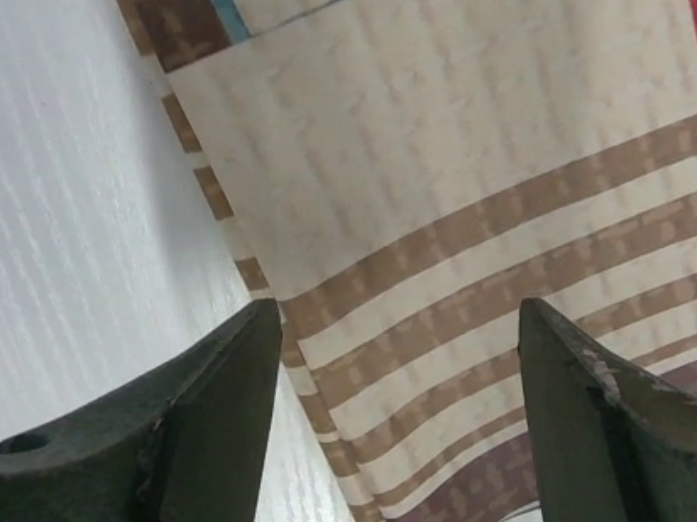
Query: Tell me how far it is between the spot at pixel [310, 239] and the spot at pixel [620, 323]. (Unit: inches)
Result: They're about 3.9 inches apart.
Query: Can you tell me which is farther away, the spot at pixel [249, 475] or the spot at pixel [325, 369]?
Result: That's the spot at pixel [325, 369].
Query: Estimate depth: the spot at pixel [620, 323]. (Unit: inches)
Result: About 7.8 inches from the camera.
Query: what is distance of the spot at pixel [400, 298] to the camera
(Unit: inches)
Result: Estimated at 7.3 inches.
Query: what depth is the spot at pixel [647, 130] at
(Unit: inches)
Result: 6.9 inches, roughly.
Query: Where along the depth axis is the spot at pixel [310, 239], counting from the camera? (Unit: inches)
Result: Roughly 6.9 inches.
